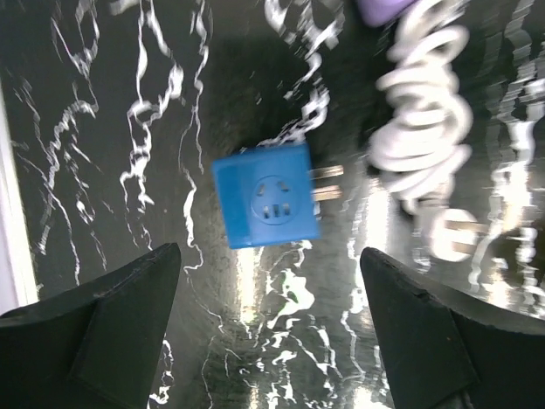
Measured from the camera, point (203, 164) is 26.8 cm away.
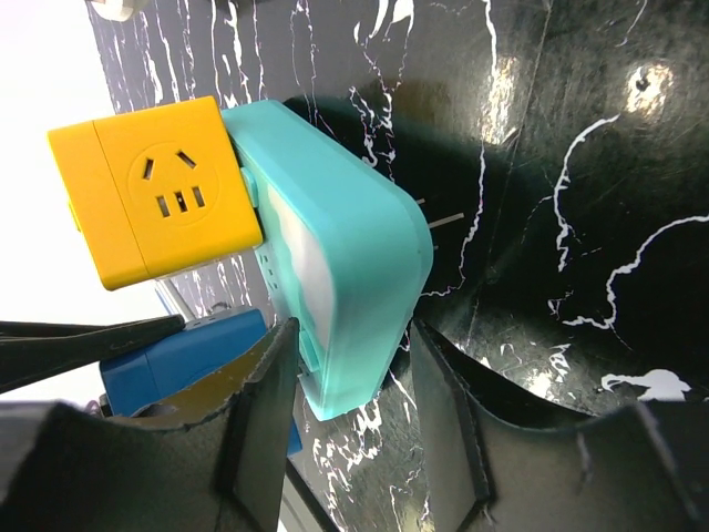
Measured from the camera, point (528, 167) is 11.3 cm away.
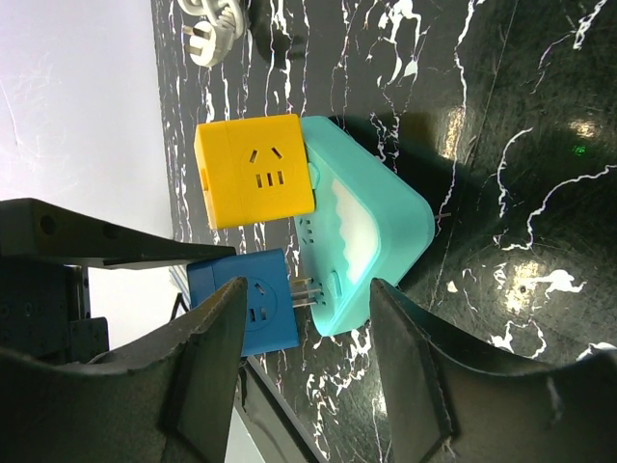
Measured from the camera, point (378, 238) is 16.8 cm away.
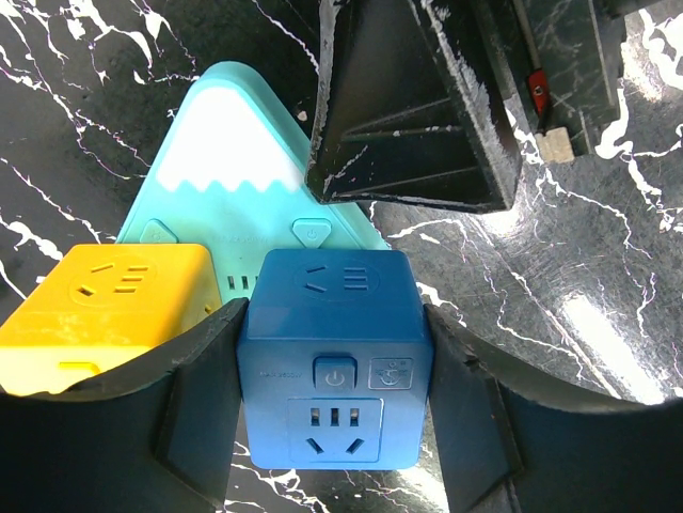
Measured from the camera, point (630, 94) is 19.3 cm away.
